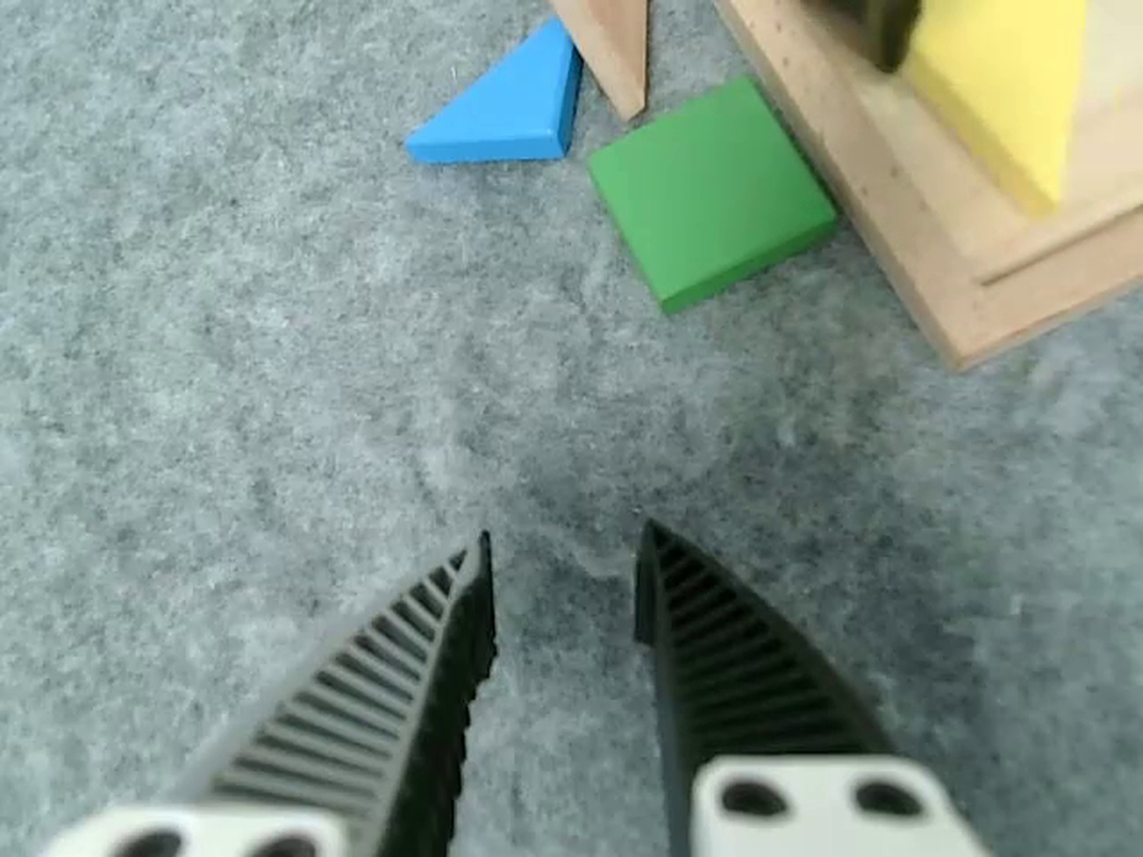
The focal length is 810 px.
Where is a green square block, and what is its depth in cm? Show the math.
Position in the image: (713, 190)
Endpoints: (625, 240), (798, 147)
Size in pixels = √((798 - 625)² + (240 - 147)²) = 196 px
Real size ≈ 3.4 cm
Depth = focal length × real size / size in pixels = 810 × 3.4 / 196 = 14.1 cm
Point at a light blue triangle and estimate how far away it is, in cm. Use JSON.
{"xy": [504, 106], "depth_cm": 16.3}
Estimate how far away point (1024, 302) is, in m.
0.129
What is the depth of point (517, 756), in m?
0.143
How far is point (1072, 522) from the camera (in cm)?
12.8
